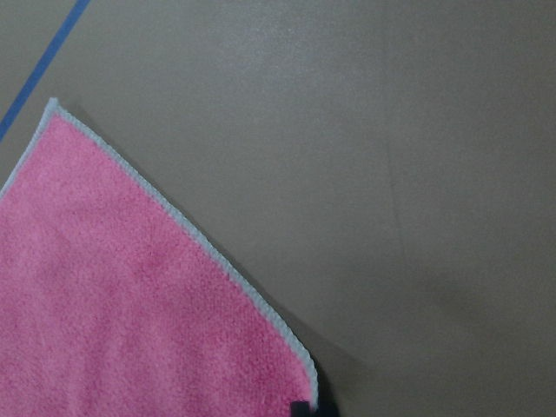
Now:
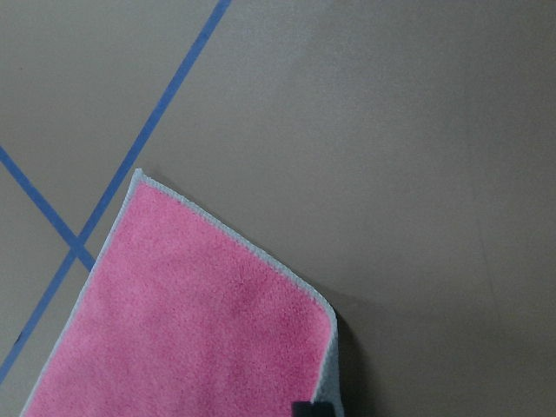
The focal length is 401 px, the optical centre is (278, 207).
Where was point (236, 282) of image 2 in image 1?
[145, 243]
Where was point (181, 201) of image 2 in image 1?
[97, 143]
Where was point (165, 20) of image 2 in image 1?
out of view
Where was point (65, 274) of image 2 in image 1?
out of view
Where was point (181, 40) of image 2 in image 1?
out of view
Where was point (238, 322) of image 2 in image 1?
[140, 286]
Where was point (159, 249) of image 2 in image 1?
[66, 195]
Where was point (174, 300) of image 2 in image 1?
[74, 253]
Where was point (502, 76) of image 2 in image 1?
out of view
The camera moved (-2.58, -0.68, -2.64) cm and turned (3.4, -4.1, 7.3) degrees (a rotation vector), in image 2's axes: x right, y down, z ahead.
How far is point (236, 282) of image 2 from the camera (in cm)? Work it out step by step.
Same point in image 1: (145, 243)
Lens distortion: small
Without the rotation = (145, 243) rotated by (-3.4, 4.1, -7.3) degrees = (182, 281)
Parallax in x = 182 − 236 = -54 px
Pixels from centre = 182 − 278 = -96 px
Depth = (focal length × move right − pixels from centre × move ahead) ÷ parallax = (401 × (-2.58) − (-96) × (-2.64)) ÷ (-54) = (-1034.58 − 253.44) ÷ (-54) = -1288.02 ÷ (-54) = 23.9 cm
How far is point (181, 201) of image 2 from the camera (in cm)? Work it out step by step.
Same point in image 1: (97, 143)
Lens distortion: small
Without the rotation = (97, 143) rotated by (-3.4, 4.1, -7.3) degrees = (127, 189)
Parallax in x = 127 − 181 = -54 px
Pixels from centre = 127 − 278 = -151 px
Depth = (focal length × move right − pixels from centre × move ahead) ÷ parallax = (401 × (-2.58) − (-151) × (-2.64)) ÷ (-54) = (-1034.58 − 398.64) ÷ (-54) = -1433.22 ÷ (-54) = 26.5 cm
